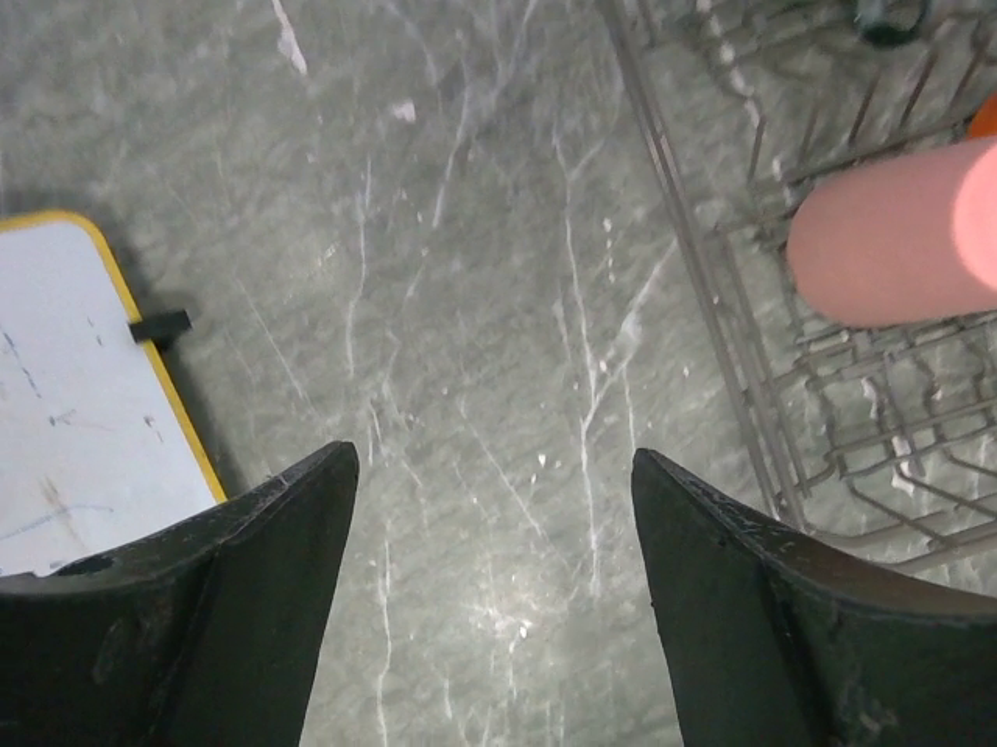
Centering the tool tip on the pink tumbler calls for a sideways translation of 16.0 centimetres right.
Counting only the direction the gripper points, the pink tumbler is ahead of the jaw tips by 12.3 centimetres.
